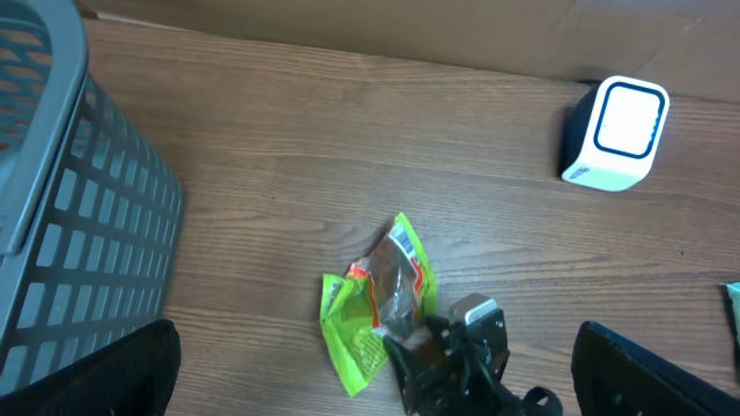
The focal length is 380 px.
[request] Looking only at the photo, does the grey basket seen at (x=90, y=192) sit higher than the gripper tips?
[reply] Yes.
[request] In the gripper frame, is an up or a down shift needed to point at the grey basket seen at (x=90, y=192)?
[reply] Down.
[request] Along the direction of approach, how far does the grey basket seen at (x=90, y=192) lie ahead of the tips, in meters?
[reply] About 0.180 meters.
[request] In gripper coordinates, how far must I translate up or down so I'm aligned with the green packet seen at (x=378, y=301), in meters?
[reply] 0.202 meters down.
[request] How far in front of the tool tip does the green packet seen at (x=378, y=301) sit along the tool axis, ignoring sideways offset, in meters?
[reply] About 0.258 meters.
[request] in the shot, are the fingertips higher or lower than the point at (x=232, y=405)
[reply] Higher.
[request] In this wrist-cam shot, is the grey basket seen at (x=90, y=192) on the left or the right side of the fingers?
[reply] Left.
